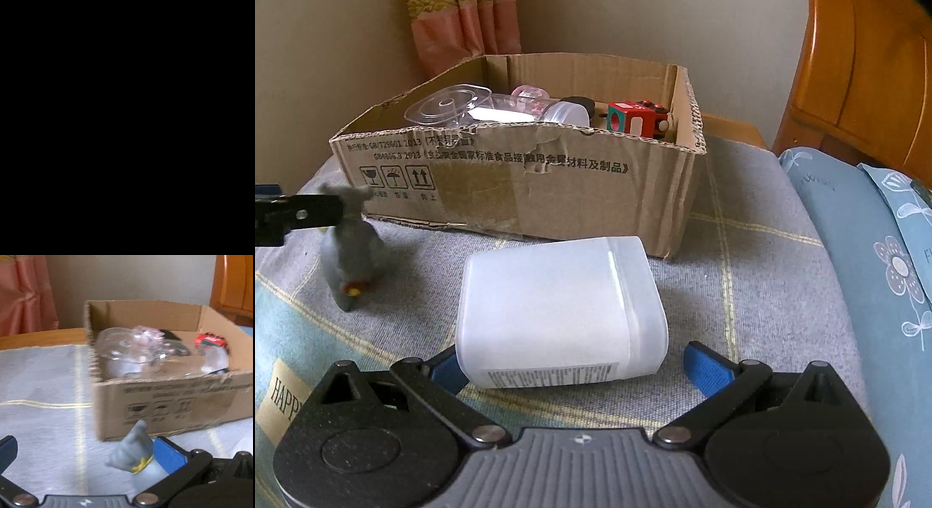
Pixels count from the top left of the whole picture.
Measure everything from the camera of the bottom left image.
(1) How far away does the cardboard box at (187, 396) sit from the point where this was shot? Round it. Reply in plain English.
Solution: The cardboard box at (187, 396) sits 8 inches from the camera.
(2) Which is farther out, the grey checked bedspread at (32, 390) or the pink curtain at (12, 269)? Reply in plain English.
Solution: Between the pink curtain at (12, 269) and the grey checked bedspread at (32, 390), the one that lies farther from the camera is the pink curtain.
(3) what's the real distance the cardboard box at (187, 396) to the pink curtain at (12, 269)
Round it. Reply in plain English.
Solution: The real-world distance between the cardboard box at (187, 396) and the pink curtain at (12, 269) is approximately 22 inches.
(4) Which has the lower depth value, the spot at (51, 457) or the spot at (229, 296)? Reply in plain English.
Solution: Comparing the spot at (51, 457) and the spot at (229, 296), the smaller distance from the camera belongs to the spot at (51, 457).
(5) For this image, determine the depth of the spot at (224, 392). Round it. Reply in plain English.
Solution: The image puts the spot at (224, 392) at a depth of 8 inches.
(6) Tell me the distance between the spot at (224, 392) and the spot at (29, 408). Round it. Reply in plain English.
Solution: Between the spot at (224, 392) and the spot at (29, 408), the distance is 9 inches.
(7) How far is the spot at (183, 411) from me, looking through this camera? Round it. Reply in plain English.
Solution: The spot at (183, 411) appears at a camera distance of 8 inches.
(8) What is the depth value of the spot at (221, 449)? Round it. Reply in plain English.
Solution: From the viewpoint of this photo, the spot at (221, 449) is 9 inches away.
